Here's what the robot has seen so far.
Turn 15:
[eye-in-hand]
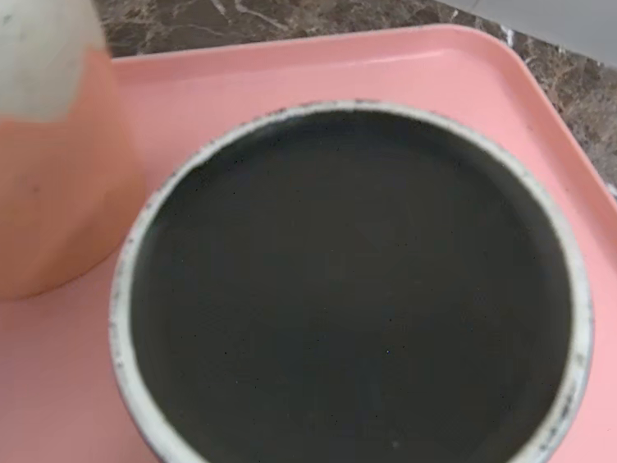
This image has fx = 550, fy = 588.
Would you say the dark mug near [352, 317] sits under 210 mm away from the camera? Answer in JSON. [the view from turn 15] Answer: {"value": true}
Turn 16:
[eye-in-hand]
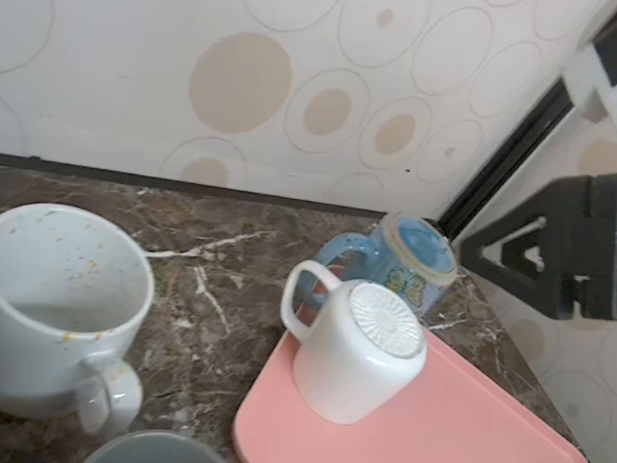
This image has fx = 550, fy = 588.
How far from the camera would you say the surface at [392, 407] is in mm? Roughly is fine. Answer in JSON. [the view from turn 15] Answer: {"value_mm": 80}
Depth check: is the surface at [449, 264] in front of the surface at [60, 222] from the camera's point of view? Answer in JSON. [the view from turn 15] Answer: {"value": true}
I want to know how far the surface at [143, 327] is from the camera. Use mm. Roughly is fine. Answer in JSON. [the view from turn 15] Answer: {"value_mm": 87}
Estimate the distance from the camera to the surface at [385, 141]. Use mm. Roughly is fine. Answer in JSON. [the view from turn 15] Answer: {"value_mm": 109}
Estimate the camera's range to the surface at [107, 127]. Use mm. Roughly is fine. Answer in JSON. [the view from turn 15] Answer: {"value_mm": 186}
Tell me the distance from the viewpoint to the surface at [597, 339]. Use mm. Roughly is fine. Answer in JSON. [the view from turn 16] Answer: {"value_mm": 700}
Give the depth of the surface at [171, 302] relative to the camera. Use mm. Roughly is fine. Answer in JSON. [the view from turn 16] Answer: {"value_mm": 461}
